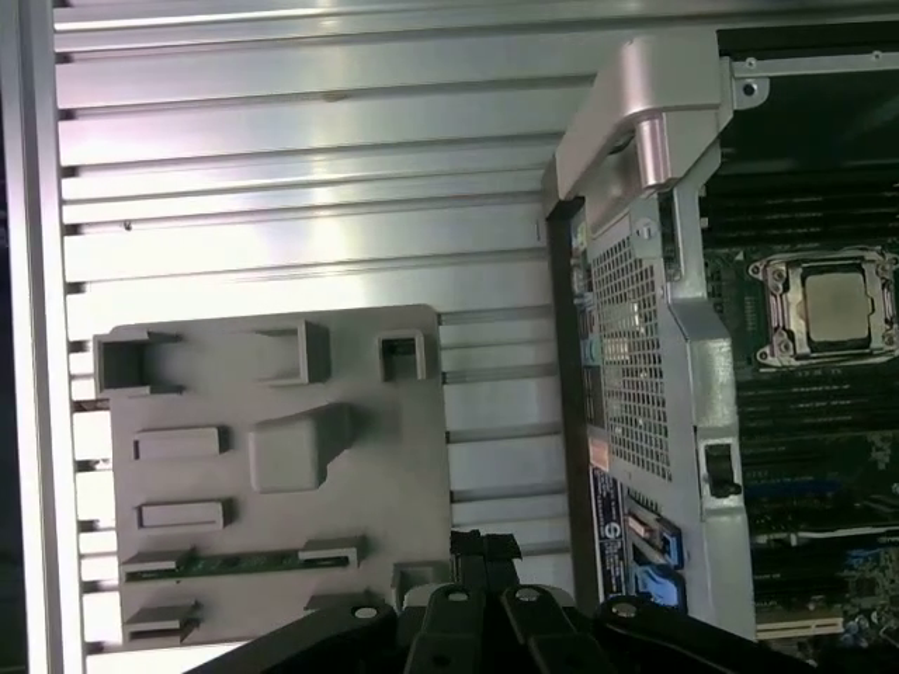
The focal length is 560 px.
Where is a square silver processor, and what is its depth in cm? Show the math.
Pixel: (832, 305)
Edge pixels: (822, 252), (831, 363)
Apparent span = sqrt((831 - 822)^2 + (363 - 252)^2) = 111 px
Real span: about 7.2 cm
Distance = focal length * real span / apparent span = 560 * 7.2 / 111 = 36.3 cm
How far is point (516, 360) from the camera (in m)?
0.375
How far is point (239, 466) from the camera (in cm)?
36.0
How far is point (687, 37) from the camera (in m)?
0.211
